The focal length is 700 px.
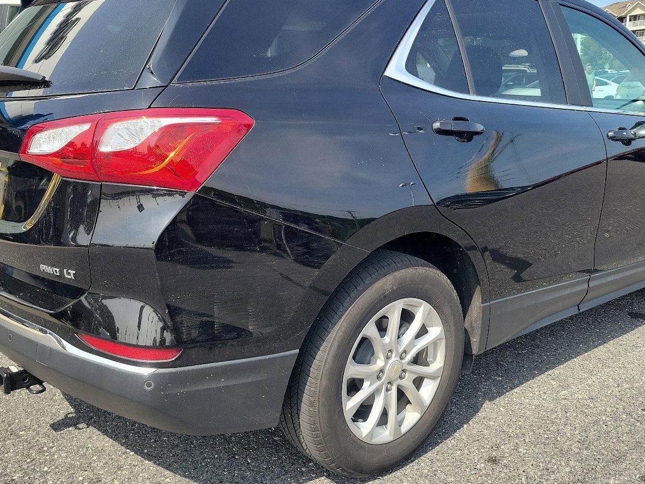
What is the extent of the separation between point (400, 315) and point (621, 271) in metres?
1.60

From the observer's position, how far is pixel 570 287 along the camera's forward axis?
10.4ft

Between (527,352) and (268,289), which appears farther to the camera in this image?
(527,352)

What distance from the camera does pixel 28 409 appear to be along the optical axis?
3.00 metres

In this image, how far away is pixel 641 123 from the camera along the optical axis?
348 cm

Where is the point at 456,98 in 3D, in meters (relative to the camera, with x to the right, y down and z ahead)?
(0.50, -0.53, 2.59)

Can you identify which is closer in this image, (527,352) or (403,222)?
(403,222)

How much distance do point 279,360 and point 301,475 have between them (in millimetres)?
634

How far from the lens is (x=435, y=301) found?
2.53 metres

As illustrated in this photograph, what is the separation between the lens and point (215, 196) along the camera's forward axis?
75.6 inches

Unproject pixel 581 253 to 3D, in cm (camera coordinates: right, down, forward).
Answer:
(118, 5, 316)

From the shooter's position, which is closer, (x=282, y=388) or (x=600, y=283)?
(x=282, y=388)

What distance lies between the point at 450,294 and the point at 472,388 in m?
0.85

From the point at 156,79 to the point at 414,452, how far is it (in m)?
1.64

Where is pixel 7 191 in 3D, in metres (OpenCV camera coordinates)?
(-0.98, -0.16, 2.22)

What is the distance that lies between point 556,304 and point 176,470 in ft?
5.78

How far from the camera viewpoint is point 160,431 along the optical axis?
2864mm

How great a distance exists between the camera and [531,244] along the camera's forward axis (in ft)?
9.42

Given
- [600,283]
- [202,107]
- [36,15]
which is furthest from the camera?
[600,283]

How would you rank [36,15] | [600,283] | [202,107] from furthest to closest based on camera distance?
1. [600,283]
2. [36,15]
3. [202,107]

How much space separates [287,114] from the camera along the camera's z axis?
82.4 inches

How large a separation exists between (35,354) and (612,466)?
205cm

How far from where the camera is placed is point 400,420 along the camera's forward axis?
256 centimetres
